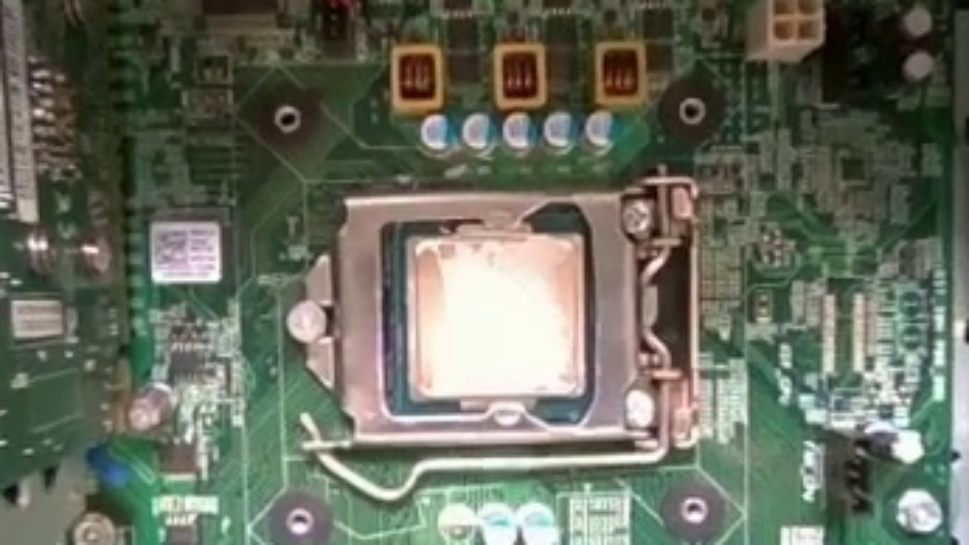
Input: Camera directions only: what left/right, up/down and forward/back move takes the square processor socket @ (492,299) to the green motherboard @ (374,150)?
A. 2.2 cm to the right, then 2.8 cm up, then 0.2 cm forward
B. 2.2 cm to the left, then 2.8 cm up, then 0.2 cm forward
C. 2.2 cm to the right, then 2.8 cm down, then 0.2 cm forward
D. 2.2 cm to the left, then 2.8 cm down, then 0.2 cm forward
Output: B.
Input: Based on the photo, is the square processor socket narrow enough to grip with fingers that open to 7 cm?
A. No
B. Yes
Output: B.
